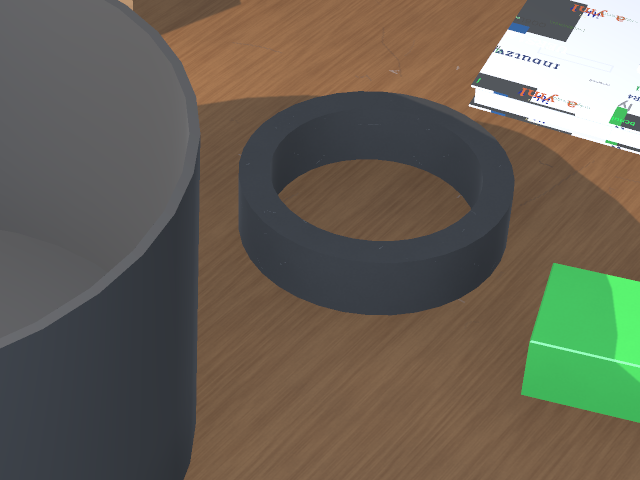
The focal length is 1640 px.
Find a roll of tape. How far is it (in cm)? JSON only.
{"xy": [368, 264], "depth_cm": 54.8}
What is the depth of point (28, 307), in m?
0.554
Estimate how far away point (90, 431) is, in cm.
42.5
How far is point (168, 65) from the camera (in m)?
0.475
